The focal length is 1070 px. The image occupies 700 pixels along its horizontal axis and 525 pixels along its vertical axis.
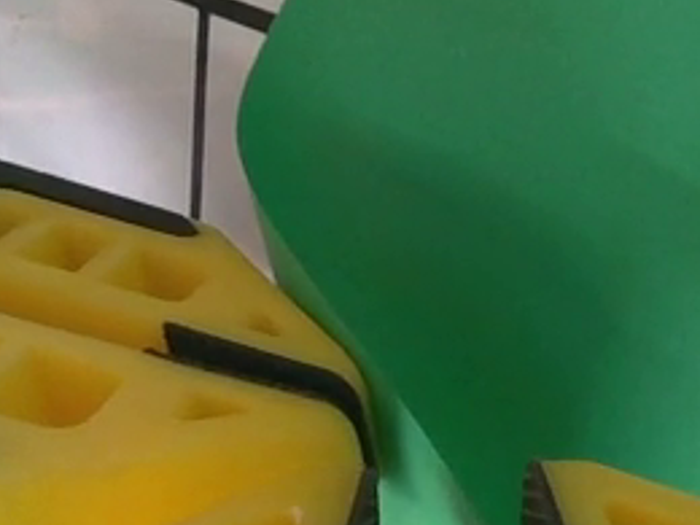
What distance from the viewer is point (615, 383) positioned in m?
0.131

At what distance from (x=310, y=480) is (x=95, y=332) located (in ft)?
0.129

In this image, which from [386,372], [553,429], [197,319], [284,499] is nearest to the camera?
[284,499]

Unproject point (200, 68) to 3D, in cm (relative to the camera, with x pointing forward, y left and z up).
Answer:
(19.2, 2.7, 3.5)

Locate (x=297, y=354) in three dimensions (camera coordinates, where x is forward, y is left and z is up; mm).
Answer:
(115, 5, -9)

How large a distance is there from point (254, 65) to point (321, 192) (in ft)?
0.086

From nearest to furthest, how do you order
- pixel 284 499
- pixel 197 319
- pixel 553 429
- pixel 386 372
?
pixel 284 499 < pixel 197 319 < pixel 553 429 < pixel 386 372

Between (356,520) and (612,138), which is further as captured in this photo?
(612,138)

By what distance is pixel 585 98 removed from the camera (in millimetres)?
125

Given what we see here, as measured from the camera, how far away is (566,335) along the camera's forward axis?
0.444 feet

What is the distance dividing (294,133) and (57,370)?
0.077m

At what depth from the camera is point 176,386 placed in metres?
0.104

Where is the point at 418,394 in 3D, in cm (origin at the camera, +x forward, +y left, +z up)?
(16.0, -1.0, -1.9)

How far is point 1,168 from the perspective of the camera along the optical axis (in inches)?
5.61

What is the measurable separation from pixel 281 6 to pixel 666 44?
2.91 inches

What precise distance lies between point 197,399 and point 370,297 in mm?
65

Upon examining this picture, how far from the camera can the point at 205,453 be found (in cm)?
9.7

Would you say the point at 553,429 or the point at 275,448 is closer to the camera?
the point at 275,448

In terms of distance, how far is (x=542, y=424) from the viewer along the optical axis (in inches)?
5.55

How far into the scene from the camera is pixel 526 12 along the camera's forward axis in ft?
0.425

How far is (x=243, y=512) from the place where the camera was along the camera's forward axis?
8.4 centimetres

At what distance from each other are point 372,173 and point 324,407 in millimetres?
60
